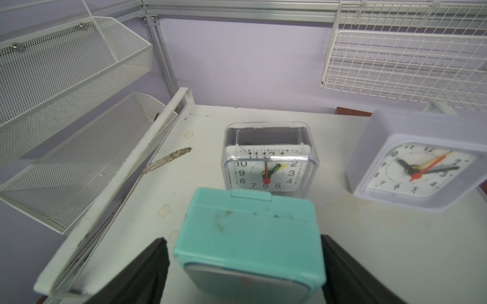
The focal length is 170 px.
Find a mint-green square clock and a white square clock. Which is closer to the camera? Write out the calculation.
Mint-green square clock: at (250, 236), depth ≈ 6.8 cm
White square clock: at (418, 168), depth ≈ 11.3 cm
Depths: 6.8 < 11.3
Answer: mint-green square clock
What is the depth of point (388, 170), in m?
0.121
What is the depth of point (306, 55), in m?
0.412
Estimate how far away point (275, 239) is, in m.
0.067
